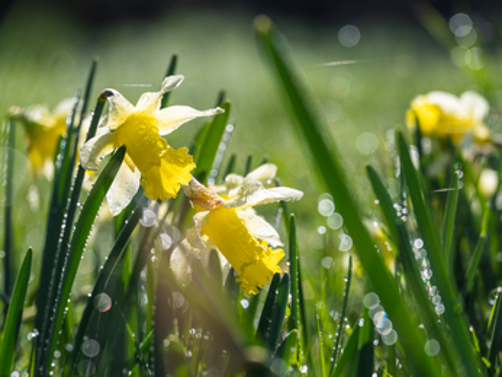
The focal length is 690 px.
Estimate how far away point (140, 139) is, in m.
0.285
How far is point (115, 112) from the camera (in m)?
0.284
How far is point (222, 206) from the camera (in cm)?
29.8
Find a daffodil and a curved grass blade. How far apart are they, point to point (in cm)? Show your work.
Daffodil: pixel (144, 145), depth ≈ 28.4 cm
Curved grass blade: pixel (343, 316), depth ≈ 29.3 cm
Difference across the image ≈ 11.1 cm
Depth difference = 29.3 - 28.4 = 0.9 cm
Distance = sqrt(difference across the image^2 + depth difference^2) = sqrt(11.1^2 + 0.9^2) = 11.1 cm
